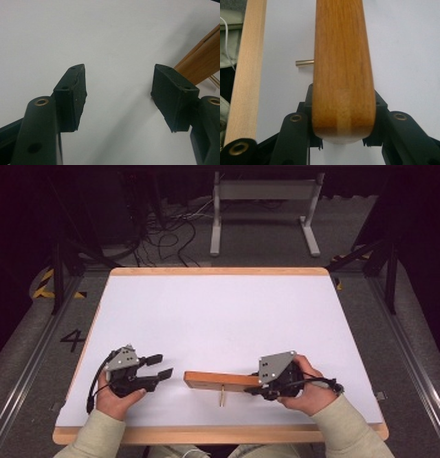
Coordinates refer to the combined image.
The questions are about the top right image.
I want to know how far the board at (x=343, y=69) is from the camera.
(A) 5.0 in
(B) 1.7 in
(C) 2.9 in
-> C
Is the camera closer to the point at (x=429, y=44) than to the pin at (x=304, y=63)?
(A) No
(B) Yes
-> A
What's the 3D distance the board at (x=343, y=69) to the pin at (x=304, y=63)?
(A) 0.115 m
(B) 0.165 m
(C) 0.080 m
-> A
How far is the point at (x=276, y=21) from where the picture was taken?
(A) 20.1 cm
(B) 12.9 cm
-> A
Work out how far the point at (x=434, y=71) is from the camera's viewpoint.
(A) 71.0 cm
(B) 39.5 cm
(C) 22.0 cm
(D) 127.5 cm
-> C
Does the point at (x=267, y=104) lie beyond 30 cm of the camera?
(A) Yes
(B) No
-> B
